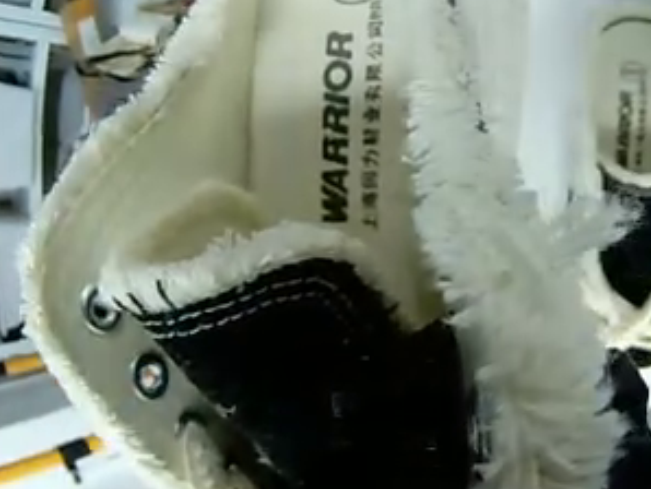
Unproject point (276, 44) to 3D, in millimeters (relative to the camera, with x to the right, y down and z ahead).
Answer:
(-16, -52, 117)

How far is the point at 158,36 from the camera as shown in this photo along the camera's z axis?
4.650ft

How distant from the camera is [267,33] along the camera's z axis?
118 millimetres

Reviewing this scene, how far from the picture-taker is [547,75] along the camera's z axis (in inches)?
10.81

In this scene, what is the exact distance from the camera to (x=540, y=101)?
11.07 inches

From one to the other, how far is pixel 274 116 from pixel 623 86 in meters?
0.224

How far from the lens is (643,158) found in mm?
225

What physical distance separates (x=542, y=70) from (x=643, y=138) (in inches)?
3.56

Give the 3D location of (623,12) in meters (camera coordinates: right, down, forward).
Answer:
(0.171, -0.138, 0.206)

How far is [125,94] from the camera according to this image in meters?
1.346

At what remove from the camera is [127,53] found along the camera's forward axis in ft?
4.529

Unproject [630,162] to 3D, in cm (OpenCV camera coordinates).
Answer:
(18.2, -4.6, 23.1)

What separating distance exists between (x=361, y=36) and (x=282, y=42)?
0.92 inches

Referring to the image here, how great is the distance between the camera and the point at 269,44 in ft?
0.387

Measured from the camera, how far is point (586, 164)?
0.709 feet
